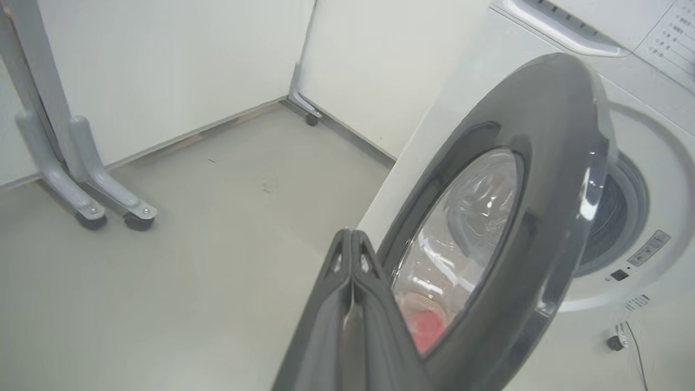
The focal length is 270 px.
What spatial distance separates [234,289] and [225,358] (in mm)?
146

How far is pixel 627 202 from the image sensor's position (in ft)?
1.280

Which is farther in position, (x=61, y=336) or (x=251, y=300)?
(x=251, y=300)

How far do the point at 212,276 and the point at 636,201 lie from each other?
80.2cm

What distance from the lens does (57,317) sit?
431mm

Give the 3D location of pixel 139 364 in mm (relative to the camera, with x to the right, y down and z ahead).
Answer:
(-377, 280, 456)

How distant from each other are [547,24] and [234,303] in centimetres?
71.4

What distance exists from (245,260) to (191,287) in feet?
0.439

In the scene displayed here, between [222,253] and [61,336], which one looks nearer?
[61,336]

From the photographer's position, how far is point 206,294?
58.2 cm

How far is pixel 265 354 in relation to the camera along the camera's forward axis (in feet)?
1.887

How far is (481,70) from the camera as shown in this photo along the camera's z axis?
325 mm

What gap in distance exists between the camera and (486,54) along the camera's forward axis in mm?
313

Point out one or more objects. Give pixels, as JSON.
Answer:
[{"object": "washing machine door", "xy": [543, 163]}]

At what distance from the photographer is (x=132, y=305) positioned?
0.499 metres

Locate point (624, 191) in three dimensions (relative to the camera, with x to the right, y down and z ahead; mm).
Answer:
(416, -25, 385)

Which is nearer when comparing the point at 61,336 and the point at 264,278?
the point at 61,336

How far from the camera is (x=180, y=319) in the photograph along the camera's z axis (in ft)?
1.735
